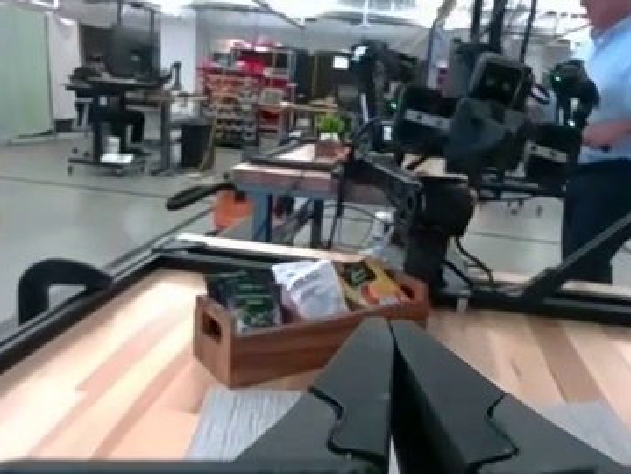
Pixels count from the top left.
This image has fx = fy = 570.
The depth of pixel (263, 109) is 17.5 feet.
The distance between the lens and pixel (151, 295) is 2.4 feet.
Pixel (530, 232) is at a depth of 14.3 feet.
Relative to the camera, pixel (51, 243) sits at a depth of 13.0 feet.
The distance between the lens and pixel (514, 337) is 2.2 feet.
